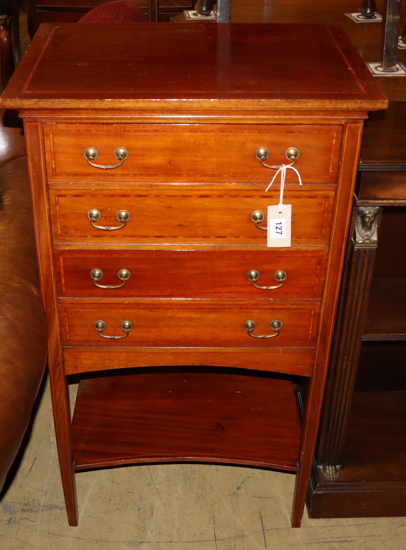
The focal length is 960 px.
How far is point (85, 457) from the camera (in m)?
1.767
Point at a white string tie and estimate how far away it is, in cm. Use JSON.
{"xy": [282, 182], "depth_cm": 144.7}
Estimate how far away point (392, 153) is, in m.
1.498
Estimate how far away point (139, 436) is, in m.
1.807
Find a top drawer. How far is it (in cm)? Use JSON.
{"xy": [189, 152], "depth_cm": 143.5}
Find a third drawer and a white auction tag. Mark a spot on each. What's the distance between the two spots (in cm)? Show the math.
Third drawer: pixel (189, 273), depth ≈ 154.2 cm
White auction tag: pixel (279, 226), depth ≈ 148.3 cm
Difference across the image ≈ 15.7 cm
Depth difference = 154.2 - 148.3 = 5.9 cm
Straight-line distance = √(difference across the image² + depth difference²) = √(15.7² + 5.9²) = 16.8 cm
